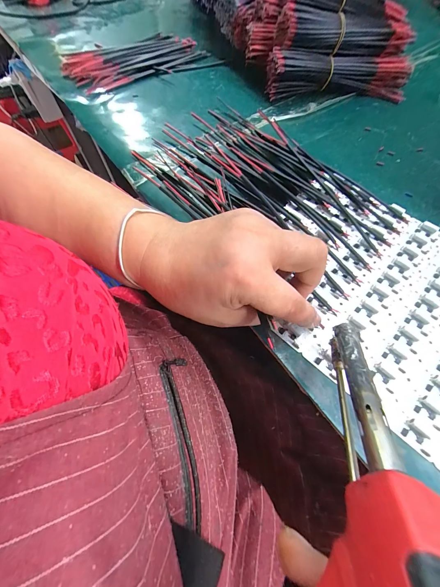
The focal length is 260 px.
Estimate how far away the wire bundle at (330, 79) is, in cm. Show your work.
Opposite edges: (267, 72), (409, 78)
Physical size ≈ 19.7 cm
Size in pixels = √((409 − 267)² + (78 − 72)²) = 142 px
Distance = focal length × physical size ÷ size in pixels = 260 × 19.7 ÷ 142 = 36.1 cm
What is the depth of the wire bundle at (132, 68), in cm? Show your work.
Opposite edges: (65, 78), (203, 50)
Physical size ≈ 22.0 cm
Size in pixels = √((203 − 65)² + (78 − 50)²) = 141 px
Distance = focal length × physical size ÷ size in pixels = 260 × 22.0 ÷ 141 = 40.6 cm
